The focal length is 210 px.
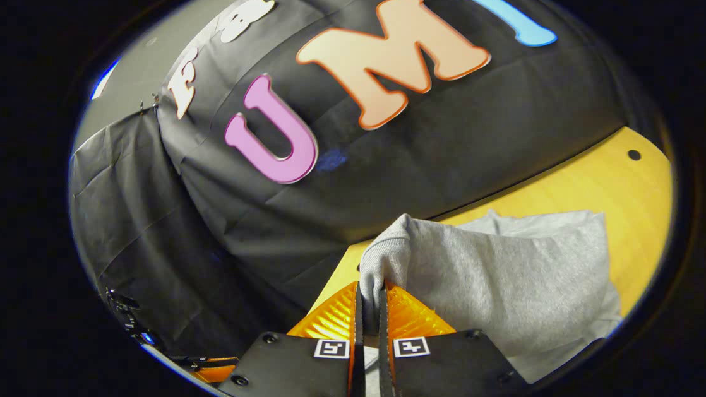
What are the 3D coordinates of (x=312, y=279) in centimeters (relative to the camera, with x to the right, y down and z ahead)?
(-16.8, 36.8, 74.9)

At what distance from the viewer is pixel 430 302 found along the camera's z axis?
137 millimetres

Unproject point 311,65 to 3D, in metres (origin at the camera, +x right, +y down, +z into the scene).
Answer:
(-0.111, -0.367, 0.387)

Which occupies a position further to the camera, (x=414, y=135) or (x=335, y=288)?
(x=335, y=288)

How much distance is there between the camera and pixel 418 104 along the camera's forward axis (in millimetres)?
392

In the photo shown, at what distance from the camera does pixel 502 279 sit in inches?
6.02

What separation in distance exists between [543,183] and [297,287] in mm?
956

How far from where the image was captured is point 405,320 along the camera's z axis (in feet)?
0.27

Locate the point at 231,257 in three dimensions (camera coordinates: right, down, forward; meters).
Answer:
(-0.556, 0.300, 0.762)

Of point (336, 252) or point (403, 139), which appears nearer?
point (403, 139)

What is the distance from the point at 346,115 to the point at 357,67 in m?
0.14

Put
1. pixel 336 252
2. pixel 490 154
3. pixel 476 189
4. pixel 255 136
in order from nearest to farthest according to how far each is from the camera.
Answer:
pixel 490 154
pixel 476 189
pixel 255 136
pixel 336 252

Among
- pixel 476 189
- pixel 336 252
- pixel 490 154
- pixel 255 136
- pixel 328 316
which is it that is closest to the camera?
pixel 328 316

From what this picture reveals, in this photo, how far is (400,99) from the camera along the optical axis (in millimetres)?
396

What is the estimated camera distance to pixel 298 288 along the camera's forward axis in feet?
2.55

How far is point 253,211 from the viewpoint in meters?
0.69

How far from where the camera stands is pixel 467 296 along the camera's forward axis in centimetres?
13.7

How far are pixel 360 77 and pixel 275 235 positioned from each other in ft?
2.12

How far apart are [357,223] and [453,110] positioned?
1.471 ft

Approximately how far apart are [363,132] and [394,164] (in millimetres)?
120

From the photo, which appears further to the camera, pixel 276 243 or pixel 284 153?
pixel 276 243

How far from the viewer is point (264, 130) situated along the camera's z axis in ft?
1.69

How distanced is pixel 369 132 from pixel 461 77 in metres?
0.27
